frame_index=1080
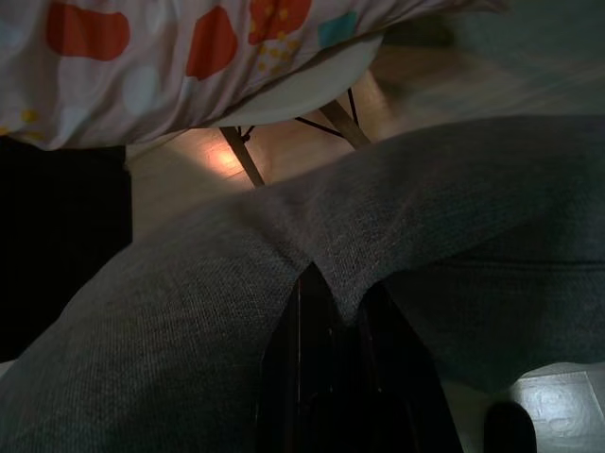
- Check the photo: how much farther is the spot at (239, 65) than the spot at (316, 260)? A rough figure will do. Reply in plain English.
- Estimated 276 mm.
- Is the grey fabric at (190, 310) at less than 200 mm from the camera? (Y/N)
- Y
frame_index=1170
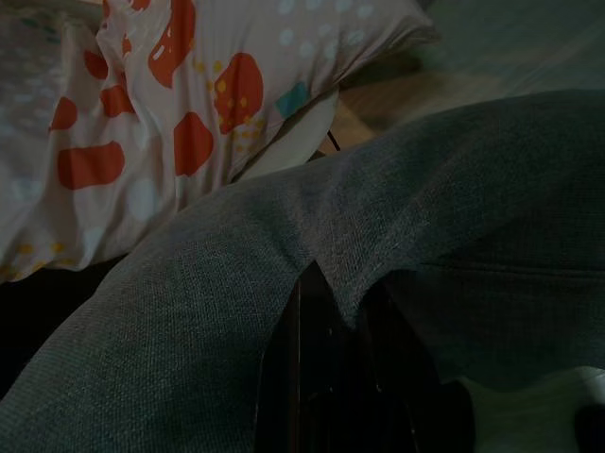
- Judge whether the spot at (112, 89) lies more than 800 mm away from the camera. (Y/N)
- N
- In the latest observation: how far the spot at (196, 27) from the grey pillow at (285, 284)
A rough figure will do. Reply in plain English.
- Straight line: 365 mm.
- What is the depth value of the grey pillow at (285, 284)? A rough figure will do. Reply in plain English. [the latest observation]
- Its depth is about 105 mm.
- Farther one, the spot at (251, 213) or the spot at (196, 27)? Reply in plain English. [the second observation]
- It's the spot at (196, 27).
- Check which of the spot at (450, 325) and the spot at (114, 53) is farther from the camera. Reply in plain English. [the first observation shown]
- It's the spot at (114, 53).
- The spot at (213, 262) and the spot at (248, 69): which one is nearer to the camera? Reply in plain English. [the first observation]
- Should be the spot at (213, 262).
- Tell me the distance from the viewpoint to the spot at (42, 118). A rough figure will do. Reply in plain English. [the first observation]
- The depth is 348 mm.
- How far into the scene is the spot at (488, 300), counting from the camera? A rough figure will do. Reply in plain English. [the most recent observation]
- The spot at (488, 300) sits about 113 mm away.
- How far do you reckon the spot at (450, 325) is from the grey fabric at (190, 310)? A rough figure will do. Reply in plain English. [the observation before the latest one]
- Around 75 mm.
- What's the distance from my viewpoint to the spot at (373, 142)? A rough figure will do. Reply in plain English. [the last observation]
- I'd estimate 122 mm.
